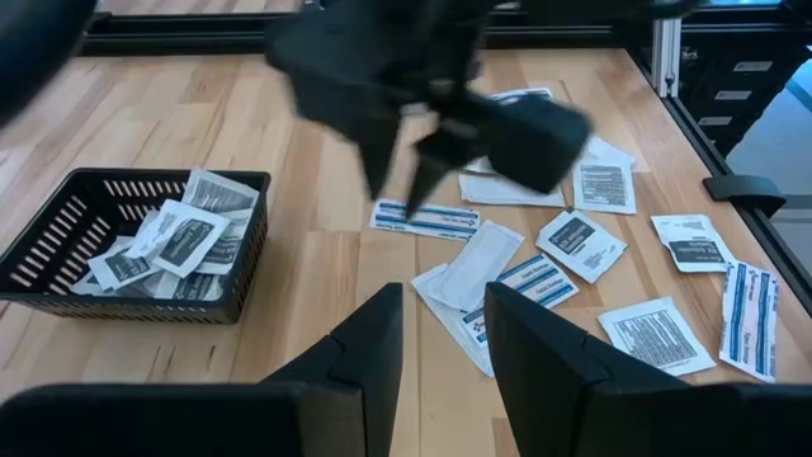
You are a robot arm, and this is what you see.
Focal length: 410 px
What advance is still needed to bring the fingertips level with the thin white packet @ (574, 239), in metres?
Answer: About 0.209 metres
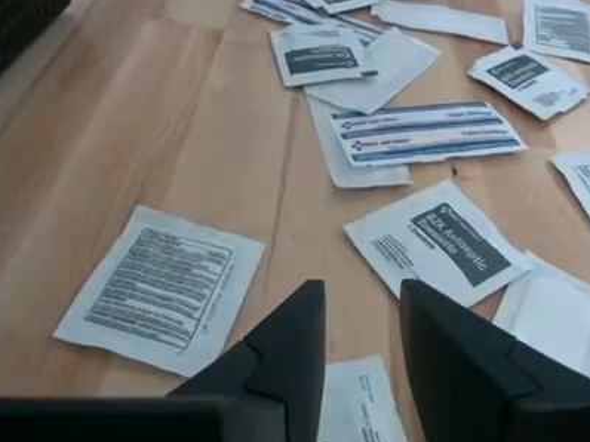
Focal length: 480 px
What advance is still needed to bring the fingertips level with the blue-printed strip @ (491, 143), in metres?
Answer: About 0.136 metres
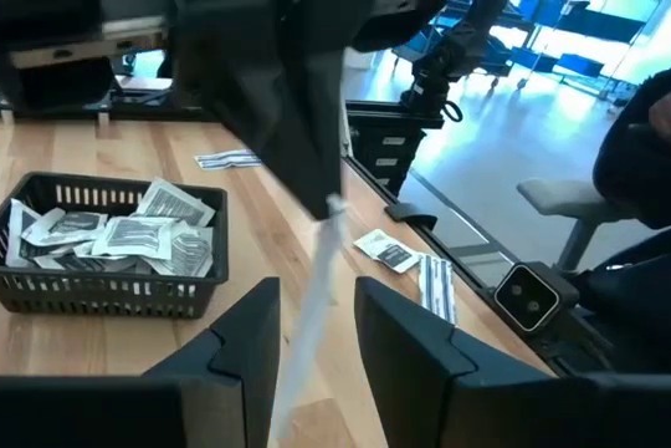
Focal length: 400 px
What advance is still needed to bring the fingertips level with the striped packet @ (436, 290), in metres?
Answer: About 0.235 metres
